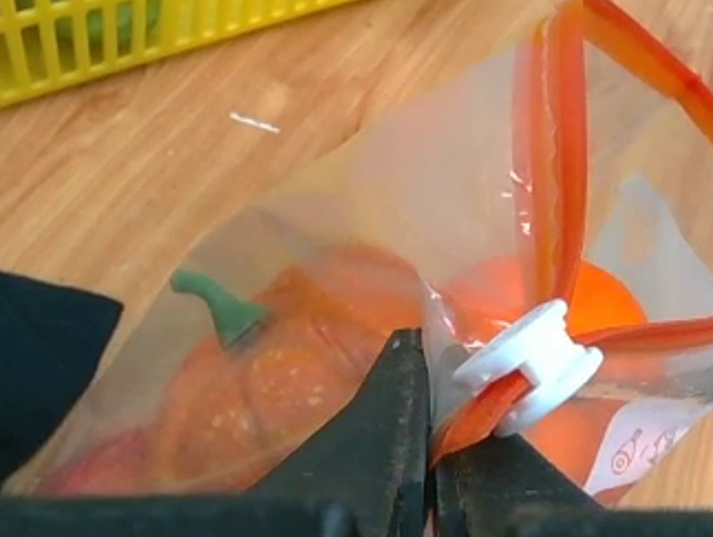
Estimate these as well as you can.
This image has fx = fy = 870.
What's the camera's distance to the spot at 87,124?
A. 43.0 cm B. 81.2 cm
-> A
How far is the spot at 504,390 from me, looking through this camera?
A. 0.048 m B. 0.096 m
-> B
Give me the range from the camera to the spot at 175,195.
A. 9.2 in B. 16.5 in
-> B
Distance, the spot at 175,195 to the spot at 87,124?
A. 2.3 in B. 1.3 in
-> A
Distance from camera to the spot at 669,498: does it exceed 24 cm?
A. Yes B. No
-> A
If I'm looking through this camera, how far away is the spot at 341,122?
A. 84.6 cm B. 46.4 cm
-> B
